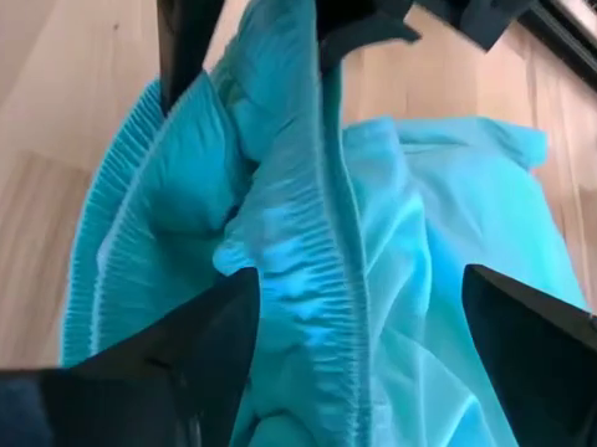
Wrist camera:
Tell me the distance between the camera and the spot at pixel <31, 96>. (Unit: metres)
0.193
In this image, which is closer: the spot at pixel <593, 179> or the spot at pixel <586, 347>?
spot at pixel <586, 347>
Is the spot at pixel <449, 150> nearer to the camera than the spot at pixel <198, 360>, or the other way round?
spot at pixel <198, 360>
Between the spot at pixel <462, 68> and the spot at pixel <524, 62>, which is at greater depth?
spot at pixel <524, 62>
